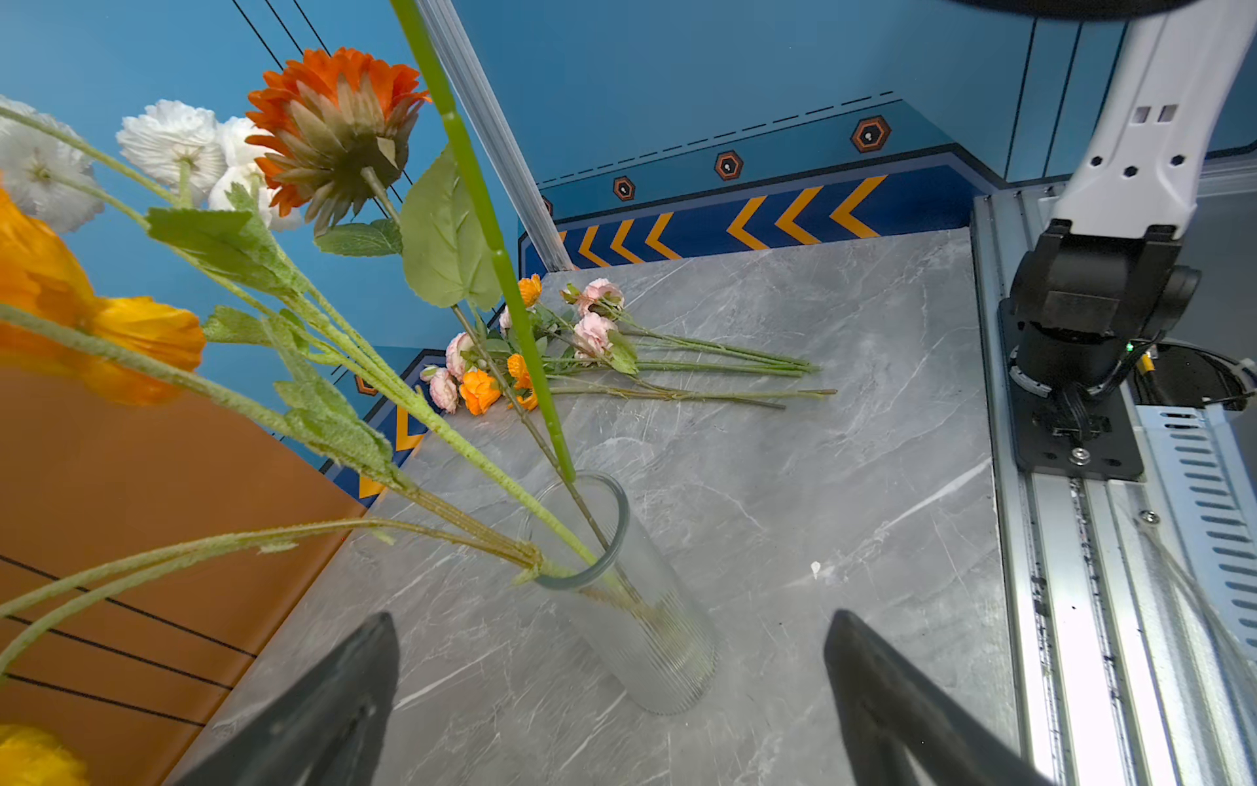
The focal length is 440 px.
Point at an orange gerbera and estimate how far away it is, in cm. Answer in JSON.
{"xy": [338, 110], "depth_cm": 22.7}
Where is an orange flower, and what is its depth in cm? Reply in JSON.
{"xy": [172, 329], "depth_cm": 16.6}
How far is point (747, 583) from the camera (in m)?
0.385
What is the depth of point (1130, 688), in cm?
26.6
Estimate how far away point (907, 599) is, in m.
0.333
